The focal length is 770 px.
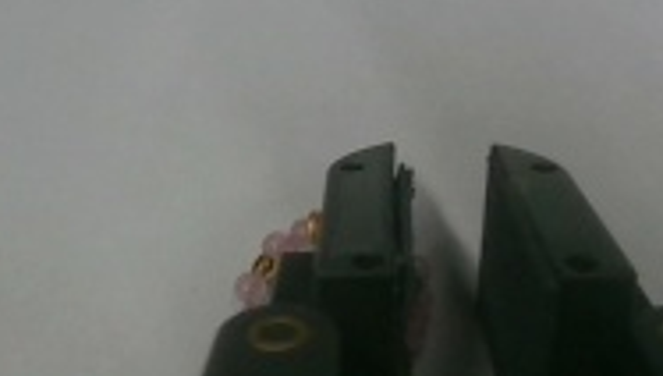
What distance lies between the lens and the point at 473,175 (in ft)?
0.400

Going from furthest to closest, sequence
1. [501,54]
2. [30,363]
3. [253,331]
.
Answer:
[501,54] → [30,363] → [253,331]

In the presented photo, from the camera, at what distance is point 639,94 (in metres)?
0.127

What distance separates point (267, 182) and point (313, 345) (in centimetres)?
5.9

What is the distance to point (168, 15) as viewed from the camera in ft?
0.458

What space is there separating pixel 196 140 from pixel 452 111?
1.66 inches

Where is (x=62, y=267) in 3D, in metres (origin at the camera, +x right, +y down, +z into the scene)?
(-0.040, 0.012, 0.118)

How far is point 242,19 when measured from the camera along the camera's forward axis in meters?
0.138

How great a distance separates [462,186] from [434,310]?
2.3 centimetres

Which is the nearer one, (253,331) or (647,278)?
(253,331)

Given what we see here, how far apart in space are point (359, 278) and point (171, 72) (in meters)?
0.074

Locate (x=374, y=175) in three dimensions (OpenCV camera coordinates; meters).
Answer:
(0.005, -0.002, 0.091)

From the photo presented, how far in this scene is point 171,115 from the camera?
0.425ft

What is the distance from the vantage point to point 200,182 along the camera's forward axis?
124 mm

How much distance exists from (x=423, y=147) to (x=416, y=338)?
1.40 inches

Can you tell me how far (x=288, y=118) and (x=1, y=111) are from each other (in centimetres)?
4.8

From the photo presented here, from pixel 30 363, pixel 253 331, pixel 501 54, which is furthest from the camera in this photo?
pixel 501 54

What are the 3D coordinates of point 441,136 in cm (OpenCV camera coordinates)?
(1.8, -0.8, 12.5)

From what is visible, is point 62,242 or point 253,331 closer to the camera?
point 253,331

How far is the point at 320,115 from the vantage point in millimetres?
128

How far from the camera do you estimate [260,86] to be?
0.131 m

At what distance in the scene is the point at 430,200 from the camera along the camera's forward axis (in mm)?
120
